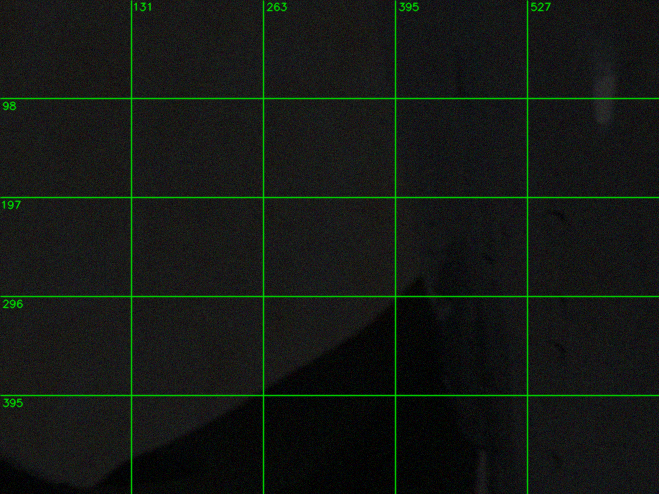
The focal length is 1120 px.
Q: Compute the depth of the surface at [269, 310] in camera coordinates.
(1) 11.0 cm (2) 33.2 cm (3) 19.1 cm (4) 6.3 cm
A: (2)
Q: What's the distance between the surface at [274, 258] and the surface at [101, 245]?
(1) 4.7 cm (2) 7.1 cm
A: (2)
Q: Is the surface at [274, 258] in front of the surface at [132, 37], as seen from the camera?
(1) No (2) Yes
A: (2)
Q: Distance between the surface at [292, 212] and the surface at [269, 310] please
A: 2.8 cm.
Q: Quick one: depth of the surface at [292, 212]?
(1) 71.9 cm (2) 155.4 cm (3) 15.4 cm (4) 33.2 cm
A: (4)
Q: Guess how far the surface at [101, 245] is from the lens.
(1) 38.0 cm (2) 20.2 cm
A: (1)
